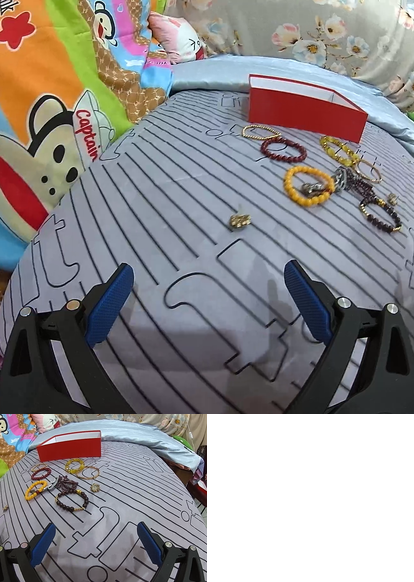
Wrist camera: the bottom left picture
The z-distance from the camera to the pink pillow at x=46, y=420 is 68.9 centimeters.
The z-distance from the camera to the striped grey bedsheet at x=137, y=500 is 18.3 centimeters.
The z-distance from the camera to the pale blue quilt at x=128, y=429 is 62.6 centimeters.
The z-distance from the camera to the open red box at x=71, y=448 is 28.6 centimeters.
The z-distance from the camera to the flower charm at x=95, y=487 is 20.0 centimeters.
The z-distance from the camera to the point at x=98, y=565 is 10.6 centimeters.
